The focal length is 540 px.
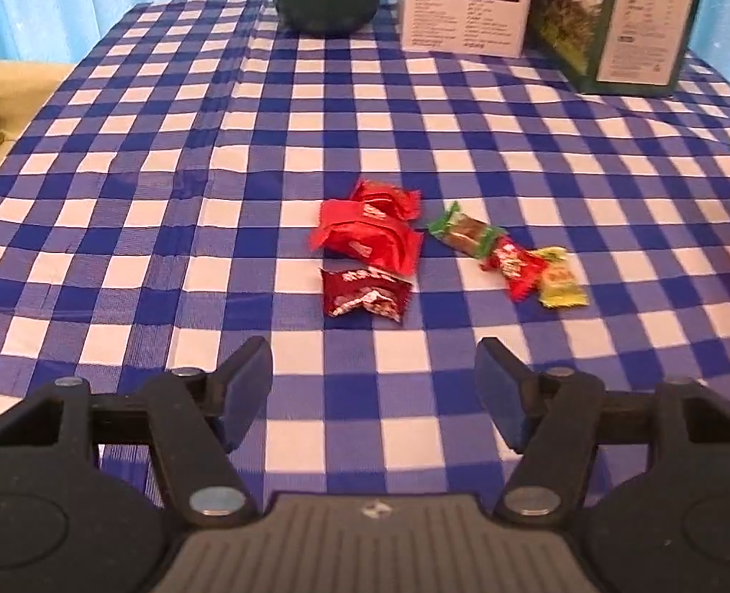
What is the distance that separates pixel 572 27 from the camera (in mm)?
468

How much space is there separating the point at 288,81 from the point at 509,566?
484 mm

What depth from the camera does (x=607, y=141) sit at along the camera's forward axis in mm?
427

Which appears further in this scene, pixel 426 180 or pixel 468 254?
pixel 426 180

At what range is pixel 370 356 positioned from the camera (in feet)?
0.942

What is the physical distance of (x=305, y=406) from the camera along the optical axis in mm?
267

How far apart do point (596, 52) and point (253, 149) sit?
13.37 inches

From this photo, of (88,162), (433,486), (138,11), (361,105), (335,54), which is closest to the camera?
(433,486)

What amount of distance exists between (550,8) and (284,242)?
16.14 inches

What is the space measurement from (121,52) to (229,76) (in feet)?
0.531

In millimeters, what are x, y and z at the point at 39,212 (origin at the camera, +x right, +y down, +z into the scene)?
(-239, -54, 340)

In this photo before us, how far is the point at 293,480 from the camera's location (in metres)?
0.241

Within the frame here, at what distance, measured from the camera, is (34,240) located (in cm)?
32.2

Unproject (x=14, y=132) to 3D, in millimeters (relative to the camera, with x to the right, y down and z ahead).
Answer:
(-762, -324, 943)

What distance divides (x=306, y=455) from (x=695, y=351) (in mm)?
240

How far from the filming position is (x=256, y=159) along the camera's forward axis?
0.384 metres

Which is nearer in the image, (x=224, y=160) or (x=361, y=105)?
(x=224, y=160)

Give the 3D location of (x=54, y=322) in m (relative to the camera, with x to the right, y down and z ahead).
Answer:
(-0.185, 0.021, 0.283)

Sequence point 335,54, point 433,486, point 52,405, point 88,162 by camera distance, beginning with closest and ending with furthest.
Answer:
point 52,405 → point 433,486 → point 88,162 → point 335,54

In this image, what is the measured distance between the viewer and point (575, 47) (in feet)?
1.547

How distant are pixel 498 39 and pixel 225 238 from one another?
37.5 centimetres

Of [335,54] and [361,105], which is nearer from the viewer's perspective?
[361,105]

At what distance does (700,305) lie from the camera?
31.4cm
